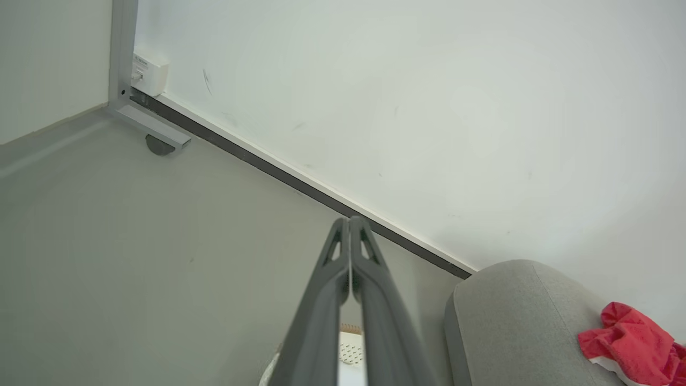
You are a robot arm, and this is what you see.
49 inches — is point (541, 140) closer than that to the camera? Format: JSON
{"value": true}
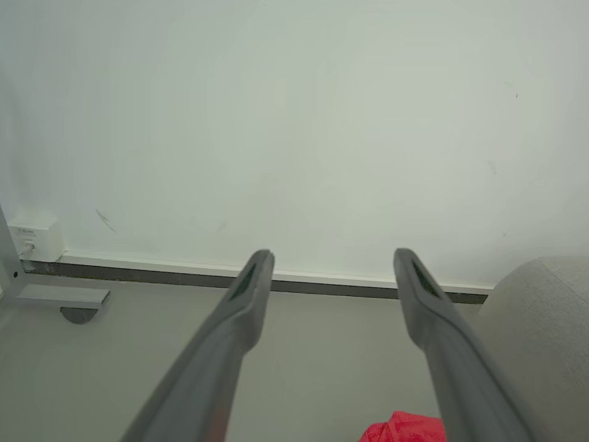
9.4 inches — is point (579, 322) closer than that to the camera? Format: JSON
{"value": false}
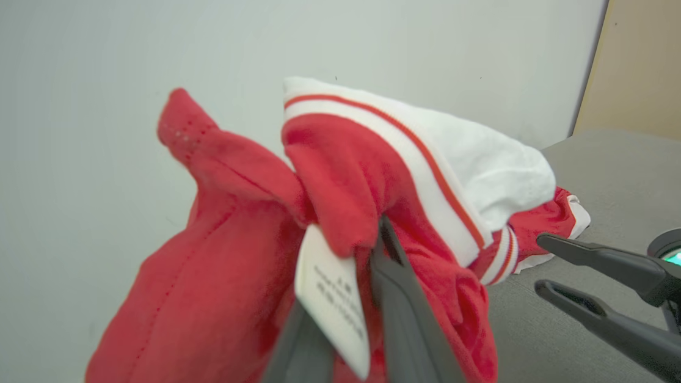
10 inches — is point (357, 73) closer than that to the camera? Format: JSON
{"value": false}
